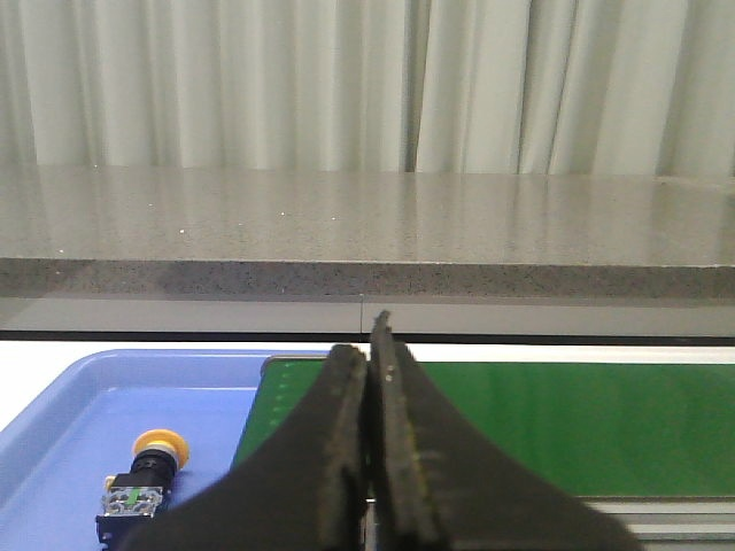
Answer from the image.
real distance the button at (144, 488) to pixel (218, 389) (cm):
16
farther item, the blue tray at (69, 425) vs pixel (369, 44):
pixel (369, 44)
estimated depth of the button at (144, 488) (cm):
36
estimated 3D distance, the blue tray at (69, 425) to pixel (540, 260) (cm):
48
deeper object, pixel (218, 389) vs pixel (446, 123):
pixel (446, 123)
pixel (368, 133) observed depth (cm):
119
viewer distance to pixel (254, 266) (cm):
60
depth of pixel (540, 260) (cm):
63
